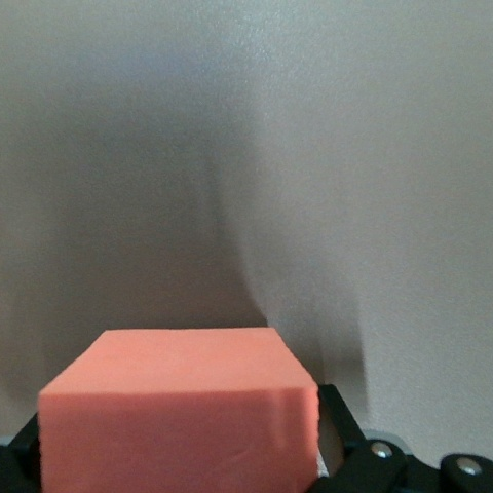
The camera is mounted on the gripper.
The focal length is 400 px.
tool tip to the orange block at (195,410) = 80 mm
